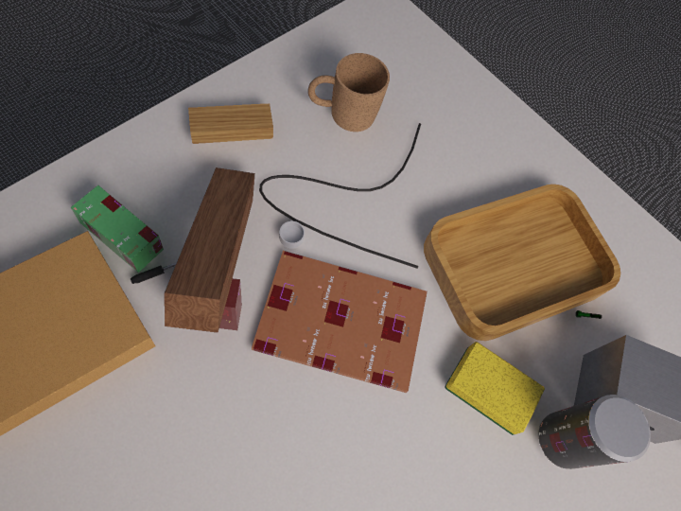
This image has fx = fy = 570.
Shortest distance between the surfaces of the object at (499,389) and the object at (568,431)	21 millimeters
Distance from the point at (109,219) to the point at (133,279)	77 millimeters
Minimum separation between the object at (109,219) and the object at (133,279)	4 millimeters
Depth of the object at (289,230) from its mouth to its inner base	11 millimeters
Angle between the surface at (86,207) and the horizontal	0°
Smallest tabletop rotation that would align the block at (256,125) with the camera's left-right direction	10°
